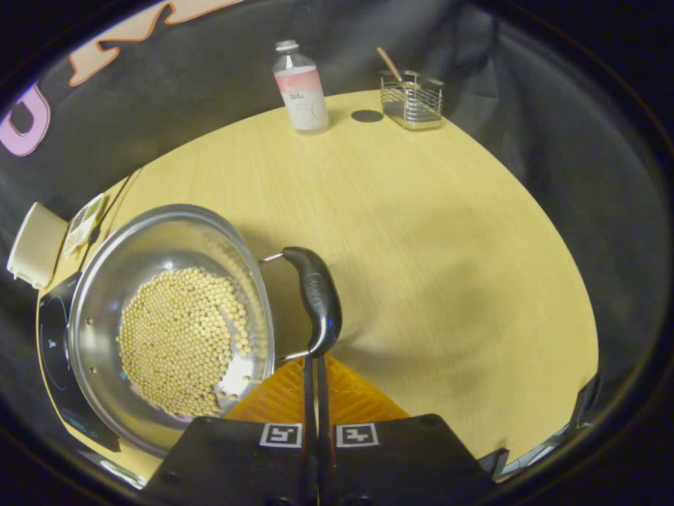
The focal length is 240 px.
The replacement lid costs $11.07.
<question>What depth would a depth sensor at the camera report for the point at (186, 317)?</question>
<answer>200 millimetres</answer>
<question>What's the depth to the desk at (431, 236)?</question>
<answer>226 millimetres</answer>
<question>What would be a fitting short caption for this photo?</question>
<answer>Robot gripper at a pot's handle</answer>
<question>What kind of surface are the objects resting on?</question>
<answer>They are on a light wood-look tabletop with a curved appearance.</answer>
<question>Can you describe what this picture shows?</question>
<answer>A gripper with orange fingers is at the black handle of a metal pot holding small, round, pale yellow beans, with a pink and white bottle and a small wire basket farther back on the table.</answer>
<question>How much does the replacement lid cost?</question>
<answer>The replacement lid costs $11.07.</answer>
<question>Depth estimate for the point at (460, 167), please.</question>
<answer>271 millimetres</answer>
